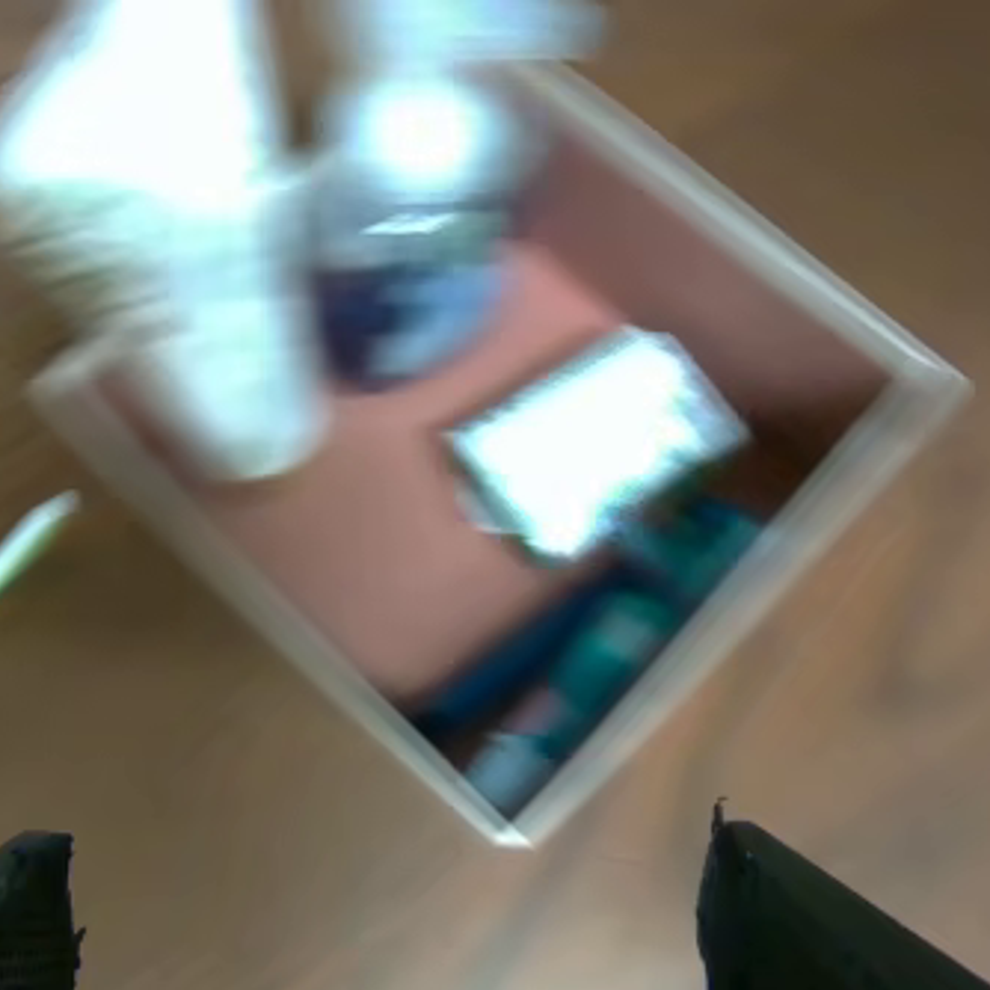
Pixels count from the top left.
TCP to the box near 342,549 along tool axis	10 inches.
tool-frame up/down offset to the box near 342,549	4 inches down.
